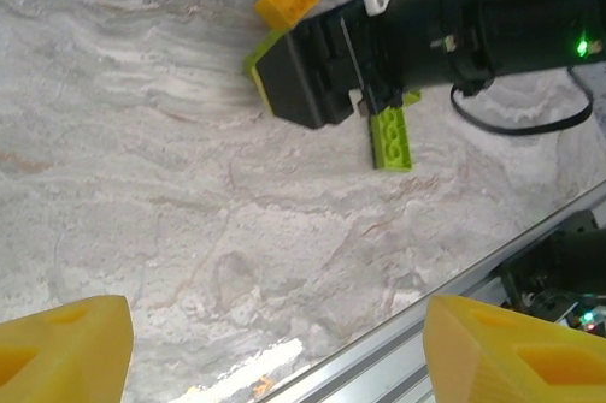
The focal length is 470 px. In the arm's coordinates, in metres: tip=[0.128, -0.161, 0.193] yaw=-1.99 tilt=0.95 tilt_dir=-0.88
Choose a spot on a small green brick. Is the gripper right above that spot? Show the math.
Small green brick: at (387, 125)
Going straight down, the gripper lands at: (86, 325)
Gap right in the image ~ 0.219 m
Gap up in the image ~ 0.158 m
Image right, in the arm's axes = (cos(yaw), sin(yaw)) = (cos(-1.99), sin(-1.99)) = (-0.407, -0.913)
Image up, in the arm's axes = (-sin(yaw), cos(yaw)) = (0.913, -0.407)
Move = gap right * image right + gap up * image up = 0.219 * (-0.407, -0.913) + 0.158 * (0.913, -0.407) = (0.055, -0.264) m
Target = tip + move = (0.128, -0.161) + (0.055, -0.264) = (0.183, -0.425) m
Distance to move = sqrt(0.055**2 + (-0.264)**2) = 0.270 m
Lined up (within 0.02 m)? 0.270 >= 0.02, so no
